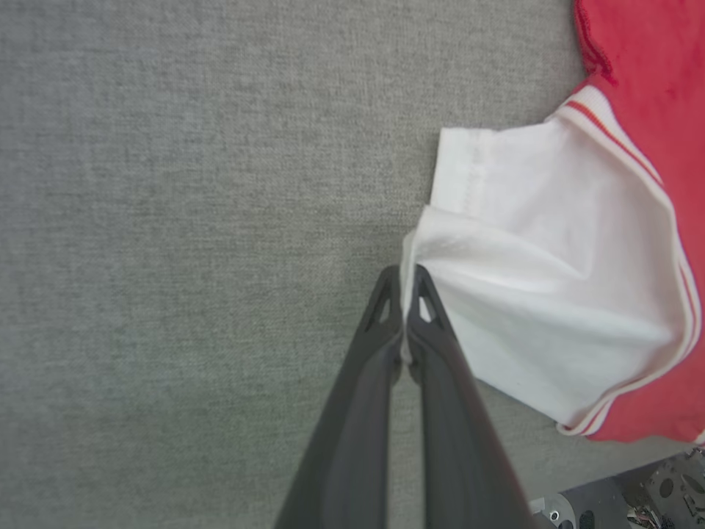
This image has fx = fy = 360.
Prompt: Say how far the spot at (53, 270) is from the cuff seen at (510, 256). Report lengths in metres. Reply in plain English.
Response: The spot at (53, 270) and the cuff seen at (510, 256) sit about 0.141 metres from each other.

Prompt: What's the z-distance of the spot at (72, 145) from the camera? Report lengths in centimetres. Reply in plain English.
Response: The camera is separated from the spot at (72, 145) by 10.5 centimetres.

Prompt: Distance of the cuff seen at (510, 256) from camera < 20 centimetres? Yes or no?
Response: Yes

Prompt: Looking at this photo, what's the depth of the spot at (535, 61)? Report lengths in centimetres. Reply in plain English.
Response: The camera sees the spot at (535, 61) at a depth of 12.5 centimetres.

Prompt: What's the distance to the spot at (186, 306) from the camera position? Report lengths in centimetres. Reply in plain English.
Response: The spot at (186, 306) sits 11.5 centimetres from the camera.

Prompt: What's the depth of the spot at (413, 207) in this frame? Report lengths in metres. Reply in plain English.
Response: From where the picture was taken, the spot at (413, 207) is about 0.123 metres away.

